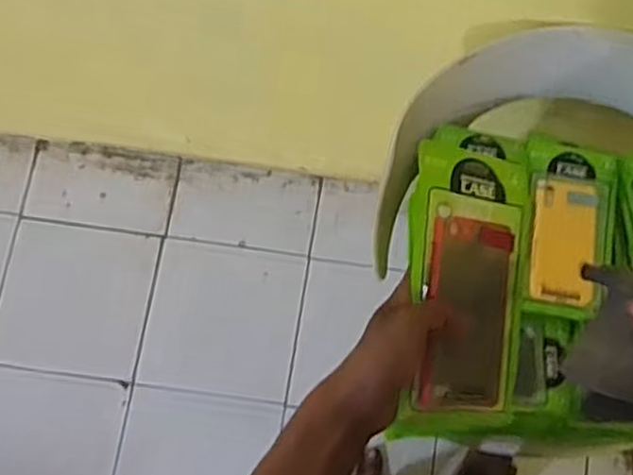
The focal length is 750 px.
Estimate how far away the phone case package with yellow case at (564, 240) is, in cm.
88.3
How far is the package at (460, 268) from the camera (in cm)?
57.8
